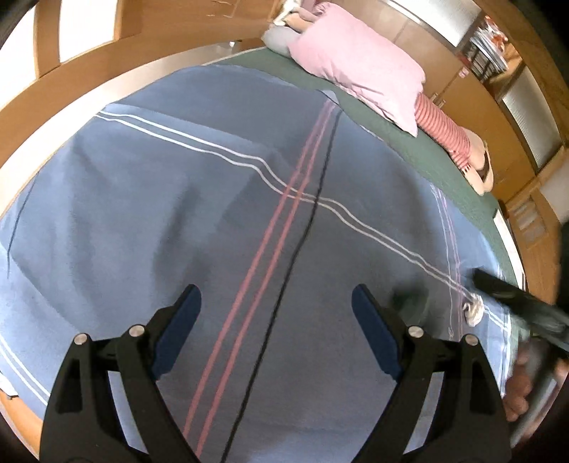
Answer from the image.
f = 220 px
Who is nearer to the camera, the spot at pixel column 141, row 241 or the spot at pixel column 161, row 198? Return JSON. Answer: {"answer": "spot at pixel column 141, row 241"}
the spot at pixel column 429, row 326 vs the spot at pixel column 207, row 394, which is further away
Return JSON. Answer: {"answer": "spot at pixel column 429, row 326"}
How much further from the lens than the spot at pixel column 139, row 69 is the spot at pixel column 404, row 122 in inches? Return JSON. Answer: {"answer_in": 11.6}
